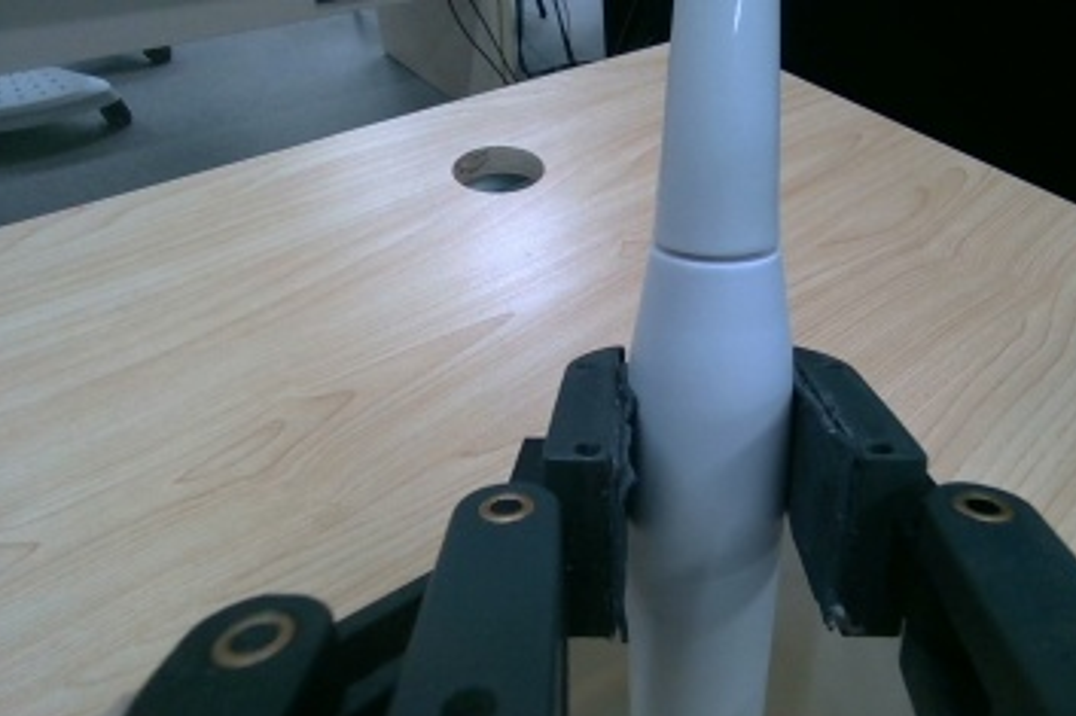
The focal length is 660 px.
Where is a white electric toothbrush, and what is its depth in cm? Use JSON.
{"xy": [711, 333], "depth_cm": 9.0}
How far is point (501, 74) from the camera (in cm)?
149.9
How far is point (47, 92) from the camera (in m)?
1.355
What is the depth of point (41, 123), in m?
1.372
